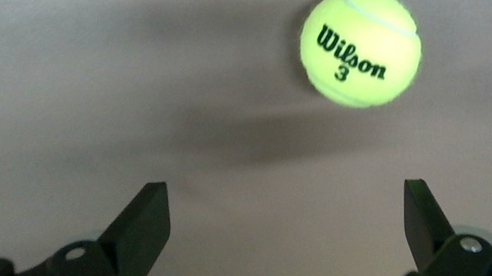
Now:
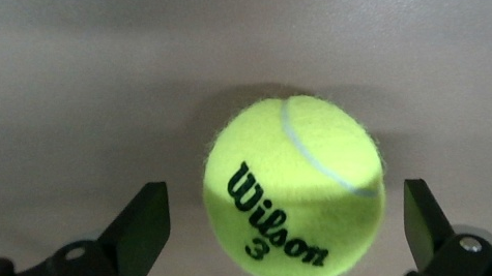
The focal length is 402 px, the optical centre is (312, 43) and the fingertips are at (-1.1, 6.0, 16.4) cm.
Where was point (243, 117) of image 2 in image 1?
[319, 5]
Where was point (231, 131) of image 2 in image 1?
[313, 14]
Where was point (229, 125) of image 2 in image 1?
[310, 13]
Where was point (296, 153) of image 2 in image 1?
[356, 12]
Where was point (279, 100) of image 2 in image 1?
out of view
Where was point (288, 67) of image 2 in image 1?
out of view
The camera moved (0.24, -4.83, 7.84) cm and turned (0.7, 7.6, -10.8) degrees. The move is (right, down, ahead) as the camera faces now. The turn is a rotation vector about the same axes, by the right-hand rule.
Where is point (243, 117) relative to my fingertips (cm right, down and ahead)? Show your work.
In image 1: (319, 5)
Lens distortion: small
With the camera's turn undone = (319, 5) rotated by (-0.7, -7.6, 10.8) degrees = (272, 7)
Parallax in y = 7 - 117 = -110 px
Pixels from centre = 7 - 43 = -36 px
Depth = (focal length × move down - pixels from centre × move ahead) / parallax = (402 × (-4.83) - (-36) × 7.84) / (-110) = (-1941.66 - (-282.24)) / (-110) = -1659.42 / (-110) = 15.1 cm
Right of the camera = (x - centre x) × depth / focal length = (243 - 312) × 15.1 / 402 = -2.6 cm
Down from the camera = (y - centre y) × depth / focal length = (117 - 43) × 15.1 / 402 = 2.8 cm
From the fingertips = (right, down, depth) - fingertips = (-2.6, 2.8, 15.1) - (-1.1, 6.0, 16.4) = (-1.5, -3.2, -1.3) cm
Is that point where the fingertips would close? no
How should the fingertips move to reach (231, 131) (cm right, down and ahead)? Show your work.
In image 1: (313, 14)
Lens distortion: small
With the camera's turn undone = (313, 14) rotated by (-0.7, -7.6, 10.8) degrees = (265, 14)
Parallax in y = 14 - 131 = -117 px
Pixels from centre = 14 - 43 = -29 px
Depth = (focal length × move down - pixels from centre × move ahead) / parallax = (402 × (-4.83) - (-29) × 7.84) / (-117) = (-1941.66 - (-227.36)) / (-117) = -1714.3 / (-117) = 14.7 cm
Right of the camera = (x - centre x) × depth / focal length = (231 - 312) × 14.7 / 402 = -3.0 cm
Down from the camera = (y - centre y) × depth / focal length = (131 - 43) × 14.7 / 402 = 3.2 cm
From the fingertips = (right, down, depth) - fingertips = (-3.0, 3.2, 14.7) - (-1.1, 6.0, 16.4) = (-1.9, -2.8, -1.7) cm
Is that point where the fingertips would close? no
